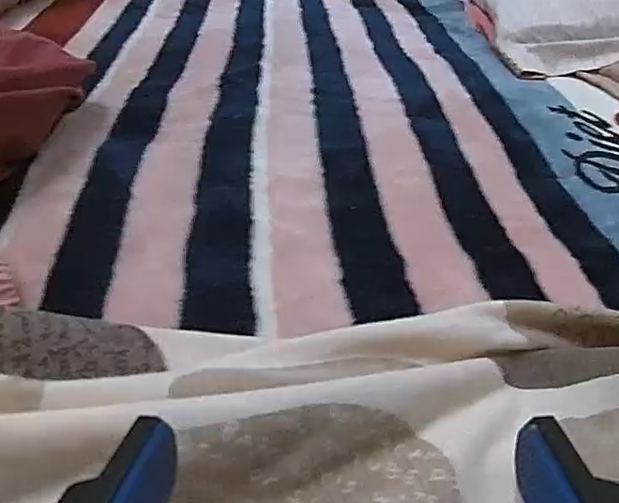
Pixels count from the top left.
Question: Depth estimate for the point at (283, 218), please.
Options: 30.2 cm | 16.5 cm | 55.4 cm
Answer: 30.2 cm

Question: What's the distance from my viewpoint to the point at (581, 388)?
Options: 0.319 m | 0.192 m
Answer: 0.192 m

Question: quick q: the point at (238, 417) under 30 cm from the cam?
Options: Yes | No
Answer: Yes

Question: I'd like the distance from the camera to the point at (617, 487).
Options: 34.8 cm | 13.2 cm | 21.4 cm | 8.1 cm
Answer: 8.1 cm

